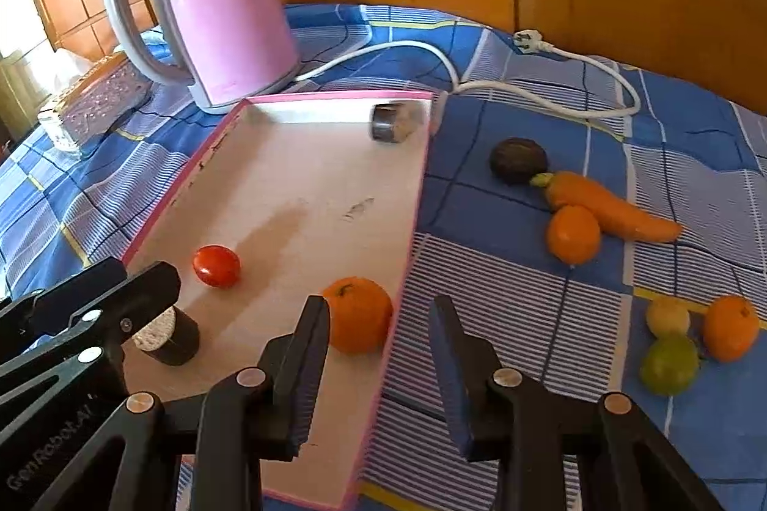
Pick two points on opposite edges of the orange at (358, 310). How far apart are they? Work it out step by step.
Real size ≈ 3.7 cm
Edges: (353, 277), (365, 352)
Size in pixels = √((365 - 353)² + (352 - 277)²) = 76 px
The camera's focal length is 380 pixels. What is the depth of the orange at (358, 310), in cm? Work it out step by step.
Distance = focal length · real size / size in pixels = 380 · 3.7 / 76 = 18.5 cm
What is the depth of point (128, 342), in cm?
19.9
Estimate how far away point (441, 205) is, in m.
0.256
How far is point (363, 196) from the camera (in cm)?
26.8
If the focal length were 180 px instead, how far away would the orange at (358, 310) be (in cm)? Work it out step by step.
Distance = focal length · real size / size in pixels = 180 · 3.7 / 76 = 8.8 cm
